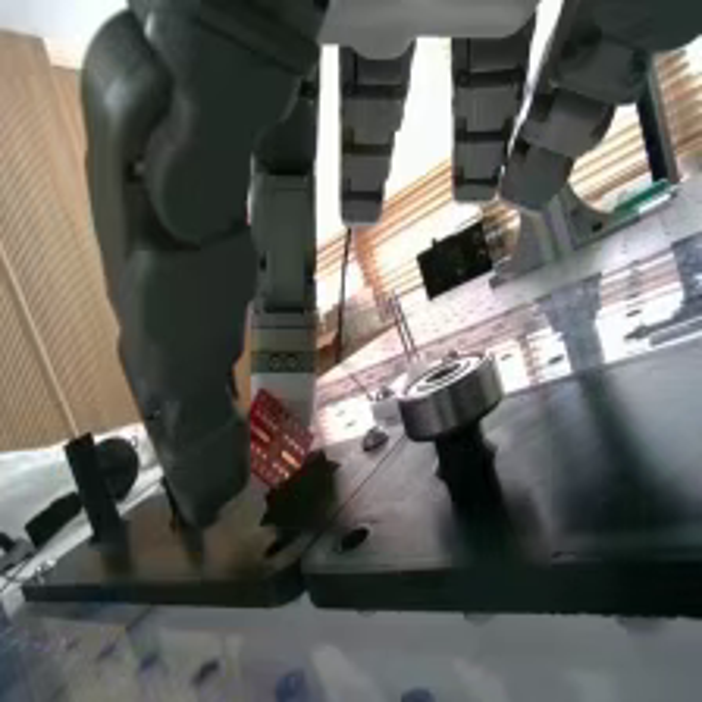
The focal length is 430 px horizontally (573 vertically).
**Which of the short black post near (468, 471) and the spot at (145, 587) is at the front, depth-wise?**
The short black post near (468, 471) is the nearer one.

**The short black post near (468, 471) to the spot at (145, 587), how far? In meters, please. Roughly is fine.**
About 0.10 meters, straight-line.

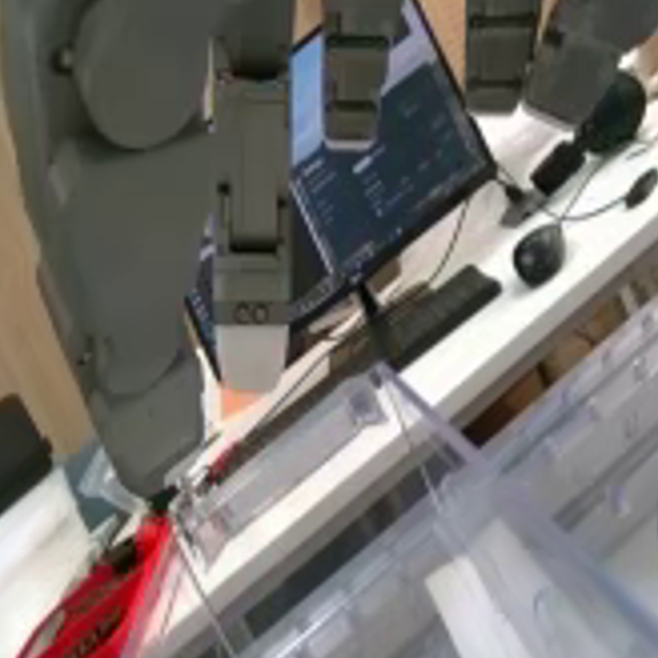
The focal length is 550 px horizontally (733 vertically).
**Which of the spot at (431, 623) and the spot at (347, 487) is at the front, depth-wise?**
The spot at (431, 623) is the nearer one.

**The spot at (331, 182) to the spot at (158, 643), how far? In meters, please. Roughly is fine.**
About 0.78 meters, straight-line.

